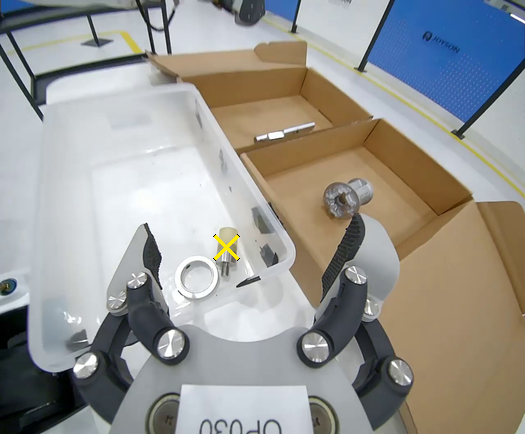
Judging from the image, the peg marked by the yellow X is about six centimetres long.
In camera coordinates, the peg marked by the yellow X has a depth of twenty-five centimetres.
